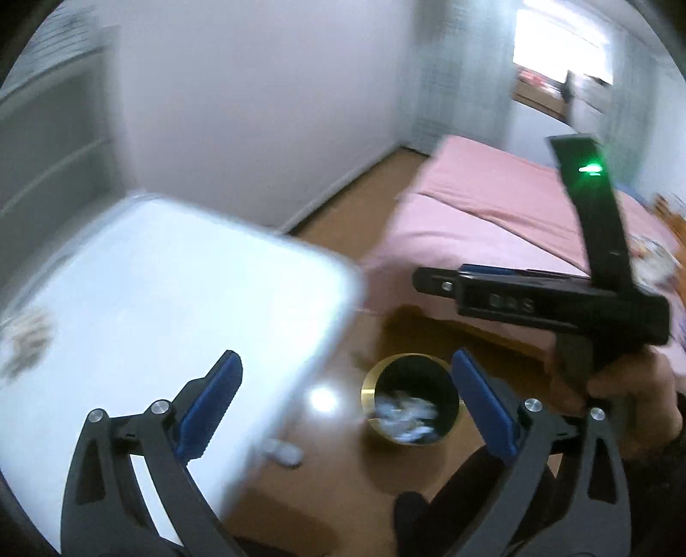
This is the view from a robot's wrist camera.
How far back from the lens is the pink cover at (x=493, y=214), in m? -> around 0.828 metres
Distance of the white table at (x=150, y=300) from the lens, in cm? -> around 20.0 centimetres
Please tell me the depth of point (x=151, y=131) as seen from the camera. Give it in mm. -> around 442 millimetres
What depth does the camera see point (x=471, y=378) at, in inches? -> around 3.6 inches
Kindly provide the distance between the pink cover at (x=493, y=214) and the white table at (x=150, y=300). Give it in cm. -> around 99.3 centimetres
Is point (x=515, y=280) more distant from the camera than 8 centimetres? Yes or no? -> yes
